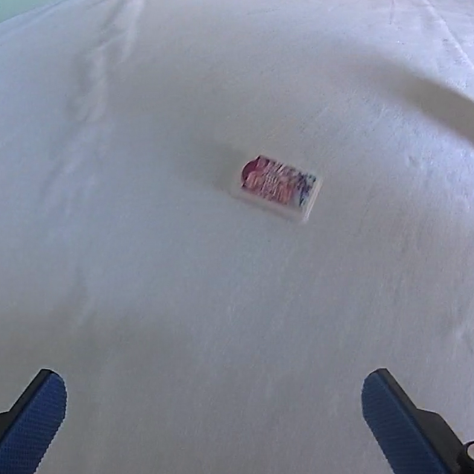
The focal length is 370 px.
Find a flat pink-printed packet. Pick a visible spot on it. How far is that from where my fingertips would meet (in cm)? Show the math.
Where the fingertips would meet: pixel (215, 375), depth ≈ 13.1 cm
Flat pink-printed packet: pixel (278, 188), depth ≈ 19.3 cm
Ahead = object depth − fingertip depth = 19.3 − 13.1 = 6.2 cm
Right of the fingertips ≈ 3.3 cm
Down from the fingertips ≈ -8.2 cm
Total distance = √(ahead² + right² + down²) = √(6.2² + 3.3² + (-8.2)²) = 10.8 cm
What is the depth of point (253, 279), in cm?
18.3
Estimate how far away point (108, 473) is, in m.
0.16
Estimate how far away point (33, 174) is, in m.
0.21
